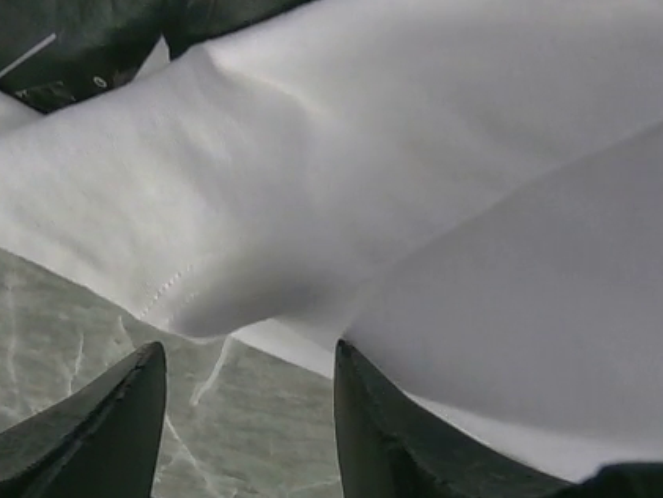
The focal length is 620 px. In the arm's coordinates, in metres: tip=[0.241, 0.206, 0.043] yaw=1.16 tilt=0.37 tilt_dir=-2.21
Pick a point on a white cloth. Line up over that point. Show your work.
White cloth: at (254, 188)
Going straight down, the gripper lands at: (265, 321)
Error right in the picture: about -0.003 m
Error up in the picture: about 0.039 m
Picture right, in the arm's axes = (cos(yaw), sin(yaw)) = (cos(1.16), sin(1.16)) = (0.399, 0.917)
Picture up, in the arm's axes = (-sin(yaw), cos(yaw)) = (-0.917, 0.399)
Move = error right * picture right + error up * picture up = -0.003 * (0.399, 0.917) + 0.039 * (-0.917, 0.399) = (-0.037, 0.013) m
Target = tip + move = (0.241, 0.206) + (-0.037, 0.013) = (0.204, 0.219) m
Length of the move = sqrt((-0.037)^2 + 0.013^2) = 0.039 m
Lined up already (within 0.02 m)? 0.039 >= 0.02, so no
